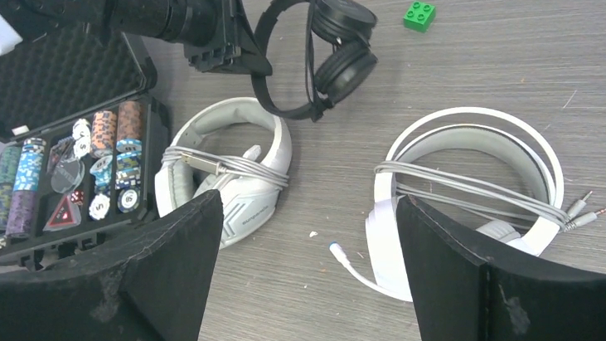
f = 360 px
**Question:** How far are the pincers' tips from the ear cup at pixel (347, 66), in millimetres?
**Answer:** around 252 millimeters

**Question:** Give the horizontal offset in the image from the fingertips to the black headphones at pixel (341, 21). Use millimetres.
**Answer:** 30 millimeters to the right

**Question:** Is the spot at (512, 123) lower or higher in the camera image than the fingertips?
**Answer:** higher

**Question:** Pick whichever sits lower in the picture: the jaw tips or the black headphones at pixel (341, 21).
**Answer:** the jaw tips

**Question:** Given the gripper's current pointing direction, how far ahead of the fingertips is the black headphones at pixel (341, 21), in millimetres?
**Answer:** around 256 millimeters

